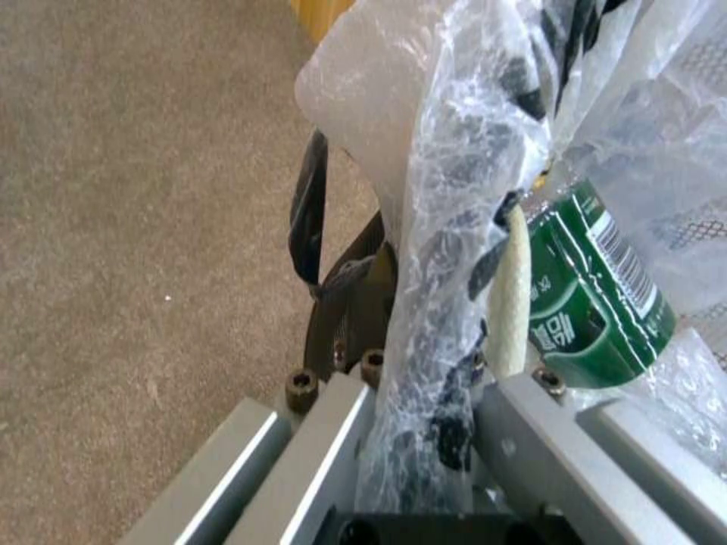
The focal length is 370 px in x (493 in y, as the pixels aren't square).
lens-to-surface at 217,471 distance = 3 inches.
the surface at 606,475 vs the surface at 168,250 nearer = The surface at 606,475.
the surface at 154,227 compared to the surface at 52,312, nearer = The surface at 52,312.
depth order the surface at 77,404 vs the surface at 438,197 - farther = The surface at 77,404.
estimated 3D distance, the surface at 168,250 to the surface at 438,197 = 17 inches.
